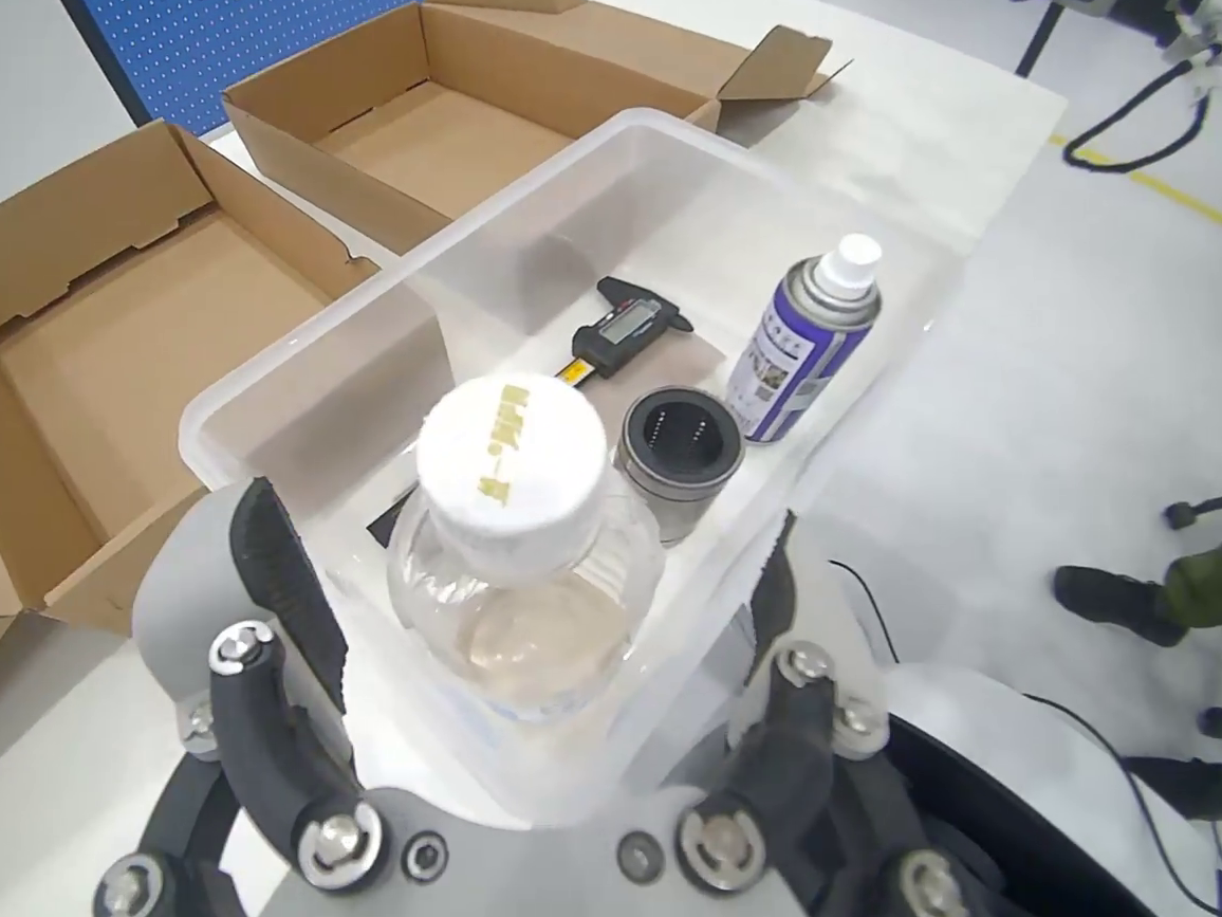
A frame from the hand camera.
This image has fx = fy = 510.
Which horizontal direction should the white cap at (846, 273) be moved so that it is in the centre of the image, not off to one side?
left
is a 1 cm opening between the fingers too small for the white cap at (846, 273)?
yep
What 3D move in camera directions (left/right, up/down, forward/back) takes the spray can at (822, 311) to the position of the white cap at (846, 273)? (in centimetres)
right 0.5 cm, up 1.2 cm, back 1.0 cm
